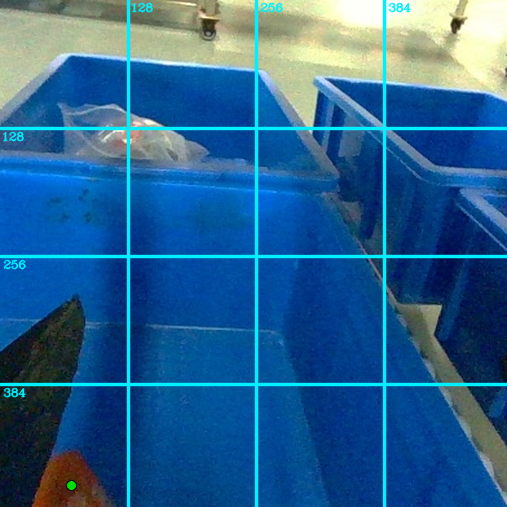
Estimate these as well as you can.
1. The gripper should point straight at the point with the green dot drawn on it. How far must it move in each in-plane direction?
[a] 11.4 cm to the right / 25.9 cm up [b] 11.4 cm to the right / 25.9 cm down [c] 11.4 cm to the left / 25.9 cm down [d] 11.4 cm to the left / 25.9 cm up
c
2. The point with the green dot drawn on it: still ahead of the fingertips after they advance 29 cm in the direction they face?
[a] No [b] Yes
a
